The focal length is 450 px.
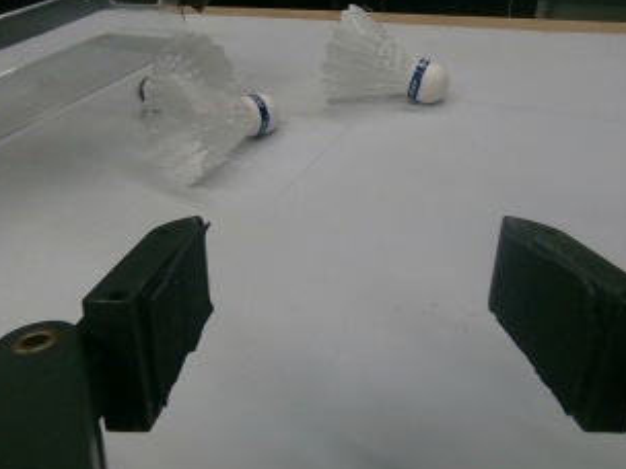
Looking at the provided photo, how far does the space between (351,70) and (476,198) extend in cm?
12.6

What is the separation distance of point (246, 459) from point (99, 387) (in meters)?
0.081

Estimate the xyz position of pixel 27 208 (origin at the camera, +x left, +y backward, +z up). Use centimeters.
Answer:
(16.7, -26.0, 1.5)

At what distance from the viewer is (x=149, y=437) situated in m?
0.144

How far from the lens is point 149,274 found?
7.4cm

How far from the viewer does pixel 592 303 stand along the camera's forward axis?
0.230 ft

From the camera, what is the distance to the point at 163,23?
1.445 feet

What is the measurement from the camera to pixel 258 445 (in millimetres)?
139

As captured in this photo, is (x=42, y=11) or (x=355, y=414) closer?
(x=355, y=414)

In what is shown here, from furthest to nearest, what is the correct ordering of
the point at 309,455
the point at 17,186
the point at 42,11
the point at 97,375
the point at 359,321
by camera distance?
the point at 42,11, the point at 17,186, the point at 359,321, the point at 309,455, the point at 97,375

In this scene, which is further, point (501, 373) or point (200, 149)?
point (200, 149)

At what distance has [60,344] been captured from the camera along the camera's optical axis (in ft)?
0.213

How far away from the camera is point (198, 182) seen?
0.260m

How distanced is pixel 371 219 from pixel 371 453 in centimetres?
11.1

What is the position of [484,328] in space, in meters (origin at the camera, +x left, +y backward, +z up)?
(-0.062, -0.162, -0.034)

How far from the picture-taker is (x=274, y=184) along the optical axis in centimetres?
24.8

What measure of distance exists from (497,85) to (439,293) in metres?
0.203

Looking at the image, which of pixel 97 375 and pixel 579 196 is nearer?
pixel 97 375

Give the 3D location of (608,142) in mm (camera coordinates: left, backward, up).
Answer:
(-162, -244, 50)

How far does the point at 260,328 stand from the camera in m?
0.173

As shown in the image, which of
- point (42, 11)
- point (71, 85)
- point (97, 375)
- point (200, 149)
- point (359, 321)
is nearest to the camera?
point (97, 375)

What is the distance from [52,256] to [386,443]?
0.603 feet

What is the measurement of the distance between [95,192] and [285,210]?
0.121m
